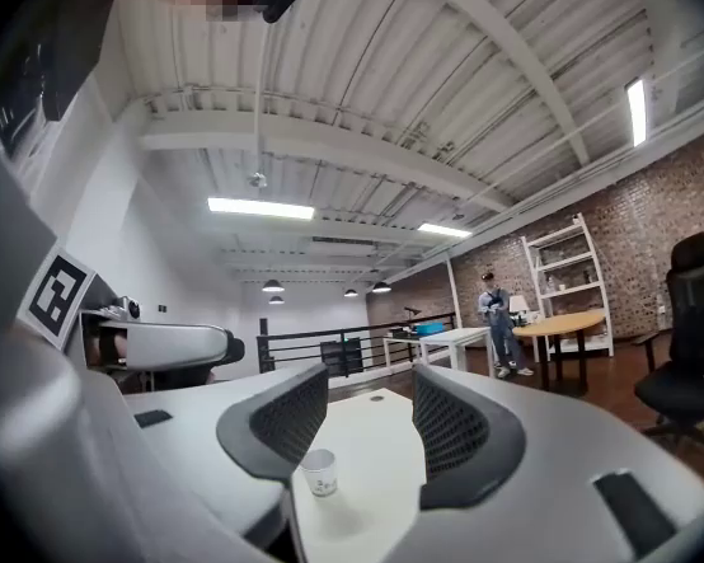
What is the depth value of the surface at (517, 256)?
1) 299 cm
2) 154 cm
1
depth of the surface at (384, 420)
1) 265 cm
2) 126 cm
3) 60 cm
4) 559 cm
3
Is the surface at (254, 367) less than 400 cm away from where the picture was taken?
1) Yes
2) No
2
